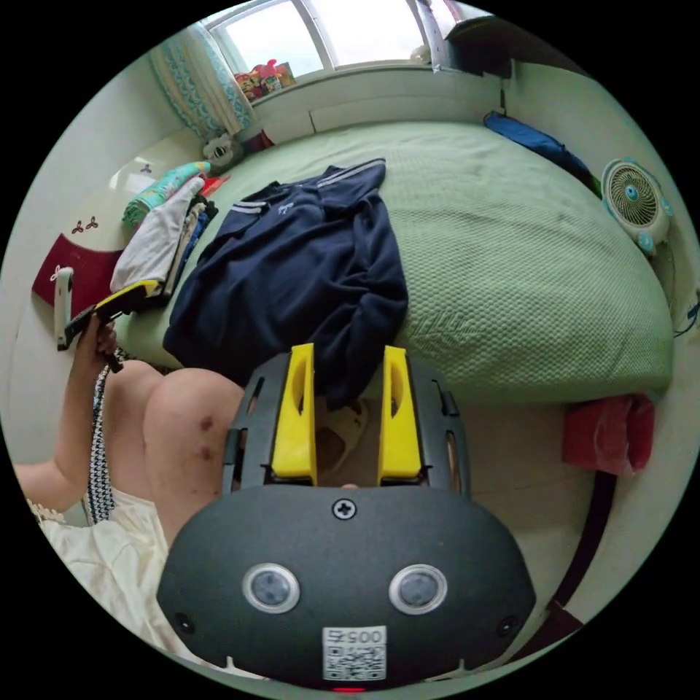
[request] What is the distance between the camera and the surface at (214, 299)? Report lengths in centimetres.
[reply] 30.4 centimetres
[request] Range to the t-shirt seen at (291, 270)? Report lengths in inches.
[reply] 10.7 inches
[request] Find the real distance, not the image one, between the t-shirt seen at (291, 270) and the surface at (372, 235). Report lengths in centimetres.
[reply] 12.4 centimetres
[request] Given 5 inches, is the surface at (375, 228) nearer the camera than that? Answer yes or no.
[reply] no
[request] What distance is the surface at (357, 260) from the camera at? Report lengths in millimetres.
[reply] 243 millimetres
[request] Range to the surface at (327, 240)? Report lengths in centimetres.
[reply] 27.7 centimetres
